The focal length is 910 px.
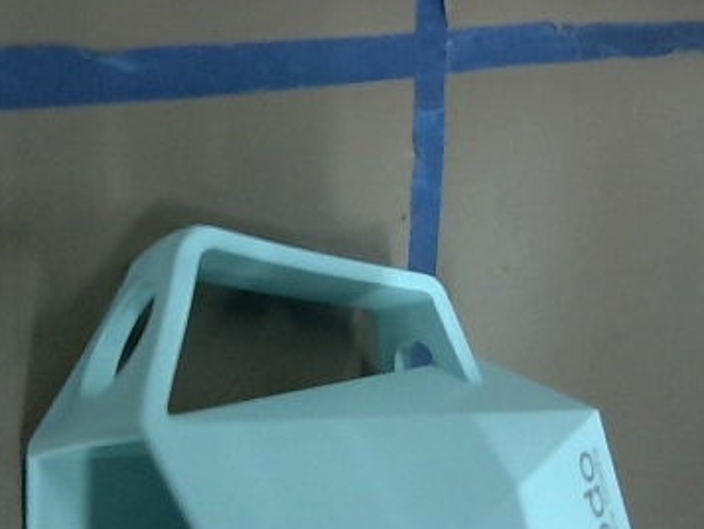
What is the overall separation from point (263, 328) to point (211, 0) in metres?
0.07

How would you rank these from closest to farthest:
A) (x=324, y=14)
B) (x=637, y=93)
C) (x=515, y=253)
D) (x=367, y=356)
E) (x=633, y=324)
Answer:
(x=324, y=14)
(x=367, y=356)
(x=515, y=253)
(x=637, y=93)
(x=633, y=324)

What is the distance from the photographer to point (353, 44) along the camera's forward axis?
0.20 metres

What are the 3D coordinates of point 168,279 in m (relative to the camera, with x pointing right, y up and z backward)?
(-0.032, -0.003, -0.156)

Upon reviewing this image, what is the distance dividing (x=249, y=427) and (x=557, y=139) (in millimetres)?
142

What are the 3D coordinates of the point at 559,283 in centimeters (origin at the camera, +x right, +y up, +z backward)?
(5.8, -0.6, -26.7)

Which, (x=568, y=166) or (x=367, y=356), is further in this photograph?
(x=568, y=166)

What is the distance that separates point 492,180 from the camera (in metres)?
0.24

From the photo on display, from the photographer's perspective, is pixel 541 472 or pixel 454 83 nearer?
pixel 541 472

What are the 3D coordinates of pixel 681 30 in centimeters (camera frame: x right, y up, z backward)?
(9.5, 6.8, -28.0)

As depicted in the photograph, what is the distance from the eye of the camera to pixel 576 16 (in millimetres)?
247

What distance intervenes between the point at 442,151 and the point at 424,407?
7.5 cm

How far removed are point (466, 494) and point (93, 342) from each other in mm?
72

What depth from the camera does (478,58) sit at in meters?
0.23

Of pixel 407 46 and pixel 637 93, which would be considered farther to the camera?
pixel 637 93

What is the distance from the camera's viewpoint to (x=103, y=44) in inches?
6.30

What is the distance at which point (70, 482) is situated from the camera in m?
0.17

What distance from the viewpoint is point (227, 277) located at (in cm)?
18.1

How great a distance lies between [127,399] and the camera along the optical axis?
0.14m

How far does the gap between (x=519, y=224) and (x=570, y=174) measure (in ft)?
0.08

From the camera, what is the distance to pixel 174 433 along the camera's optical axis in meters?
0.14

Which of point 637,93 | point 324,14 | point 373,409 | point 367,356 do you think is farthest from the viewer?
point 637,93
